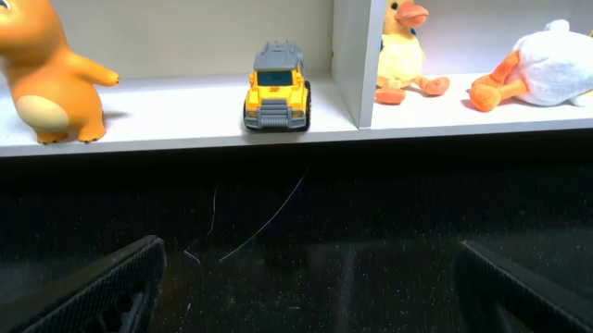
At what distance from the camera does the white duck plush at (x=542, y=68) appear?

About 293 mm.

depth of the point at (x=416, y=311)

About 243 mm.

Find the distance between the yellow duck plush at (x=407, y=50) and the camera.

About 342 mm.

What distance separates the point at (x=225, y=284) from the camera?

About 266 mm.

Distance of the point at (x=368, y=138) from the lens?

About 304 mm.

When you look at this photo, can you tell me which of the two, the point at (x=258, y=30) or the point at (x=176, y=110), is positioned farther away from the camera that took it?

The point at (x=258, y=30).

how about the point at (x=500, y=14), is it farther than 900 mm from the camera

Nope.

